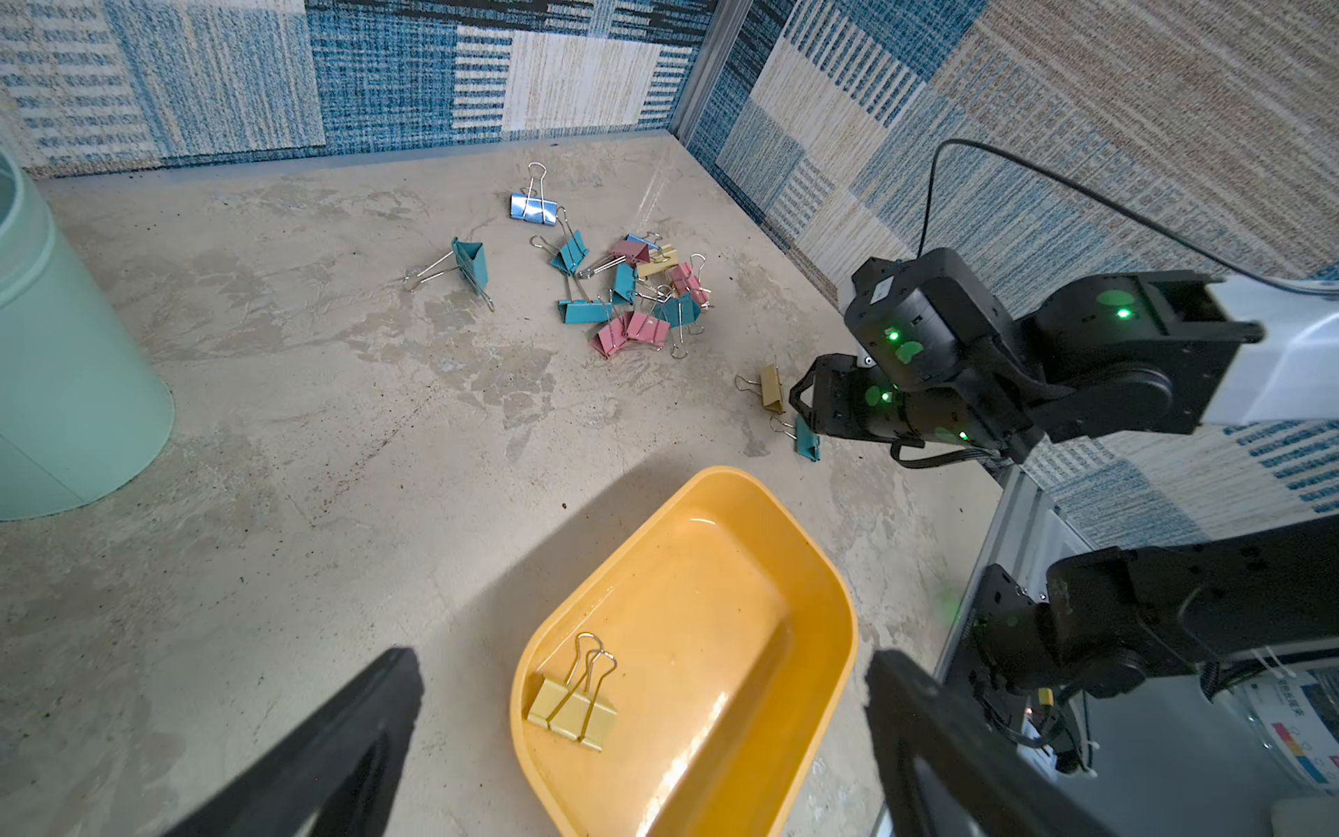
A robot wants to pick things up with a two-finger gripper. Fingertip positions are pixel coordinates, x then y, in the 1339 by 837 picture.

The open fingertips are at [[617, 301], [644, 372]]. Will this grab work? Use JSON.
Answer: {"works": false, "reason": "blocked"}

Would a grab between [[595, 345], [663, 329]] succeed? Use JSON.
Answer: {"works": true}

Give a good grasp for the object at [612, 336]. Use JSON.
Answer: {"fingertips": [[593, 326], [669, 346]]}

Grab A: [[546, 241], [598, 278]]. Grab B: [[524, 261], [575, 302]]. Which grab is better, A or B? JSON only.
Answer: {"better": "A", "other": "misses"}

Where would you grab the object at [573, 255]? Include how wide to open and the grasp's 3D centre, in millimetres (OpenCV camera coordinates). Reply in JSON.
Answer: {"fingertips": [[553, 276], [587, 243]], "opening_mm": 74, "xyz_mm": [-84, -150, 512]}

